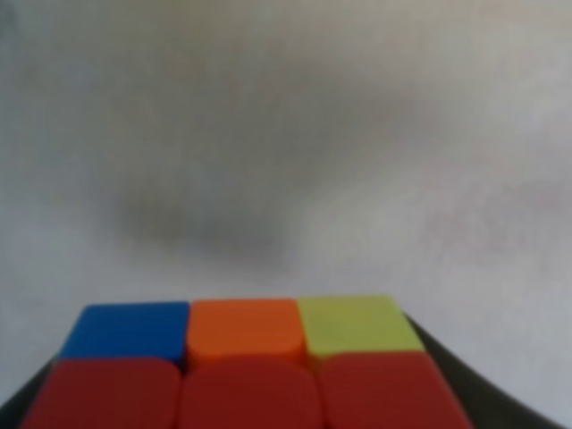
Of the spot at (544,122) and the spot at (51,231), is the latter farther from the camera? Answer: yep
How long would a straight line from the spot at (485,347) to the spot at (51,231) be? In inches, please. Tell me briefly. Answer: Around 5.9 inches.
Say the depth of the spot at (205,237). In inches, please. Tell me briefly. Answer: Estimated at 7.2 inches.
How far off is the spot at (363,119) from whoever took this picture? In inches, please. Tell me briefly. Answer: About 6.7 inches from the camera.
